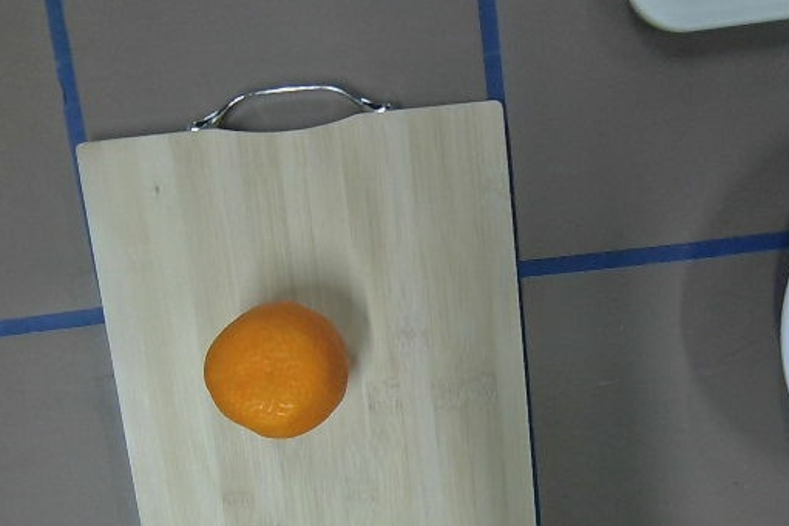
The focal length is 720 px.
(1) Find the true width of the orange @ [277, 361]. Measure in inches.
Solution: around 2.8 inches
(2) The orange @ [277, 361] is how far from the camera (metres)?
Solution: around 0.356 metres
